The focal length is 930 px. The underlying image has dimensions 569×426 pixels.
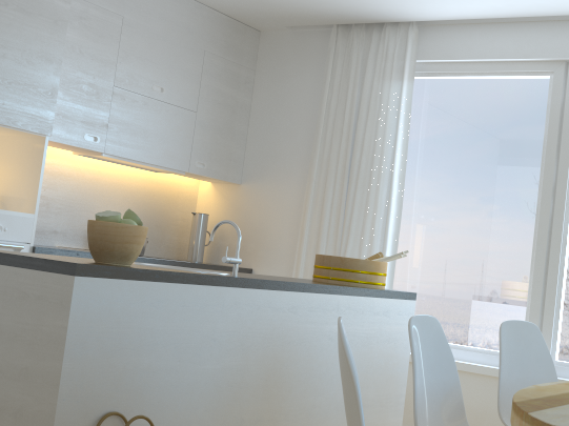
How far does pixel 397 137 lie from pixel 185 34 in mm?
1569

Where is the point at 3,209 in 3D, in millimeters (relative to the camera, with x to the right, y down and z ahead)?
(-1543, -19, 5198)

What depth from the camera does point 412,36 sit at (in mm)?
6142

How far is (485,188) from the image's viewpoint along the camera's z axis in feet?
19.3

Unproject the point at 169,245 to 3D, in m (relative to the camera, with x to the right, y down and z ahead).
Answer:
(-0.83, 0.24, 6.84)

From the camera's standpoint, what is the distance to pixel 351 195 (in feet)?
20.4

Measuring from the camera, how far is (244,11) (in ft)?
21.0

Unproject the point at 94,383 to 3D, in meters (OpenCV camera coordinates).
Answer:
(-0.60, 0.53, 2.97)

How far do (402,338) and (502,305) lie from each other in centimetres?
125

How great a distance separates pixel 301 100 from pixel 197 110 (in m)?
0.77

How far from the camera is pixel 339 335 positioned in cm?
239

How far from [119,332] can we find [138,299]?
130 mm

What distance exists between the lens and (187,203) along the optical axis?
22.9 feet

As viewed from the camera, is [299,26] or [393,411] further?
[299,26]

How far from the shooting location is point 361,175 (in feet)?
20.3

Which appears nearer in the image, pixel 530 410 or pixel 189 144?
pixel 530 410

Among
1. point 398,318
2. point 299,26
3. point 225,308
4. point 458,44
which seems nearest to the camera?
point 225,308

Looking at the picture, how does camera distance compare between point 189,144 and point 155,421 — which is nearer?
point 155,421

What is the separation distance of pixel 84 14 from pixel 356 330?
2545mm

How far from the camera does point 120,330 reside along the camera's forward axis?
3046 mm

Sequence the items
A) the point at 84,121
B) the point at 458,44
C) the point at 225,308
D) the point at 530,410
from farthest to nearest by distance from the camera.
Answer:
the point at 458,44
the point at 84,121
the point at 225,308
the point at 530,410

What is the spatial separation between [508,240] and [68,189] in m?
2.80

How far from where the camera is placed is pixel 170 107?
616 centimetres
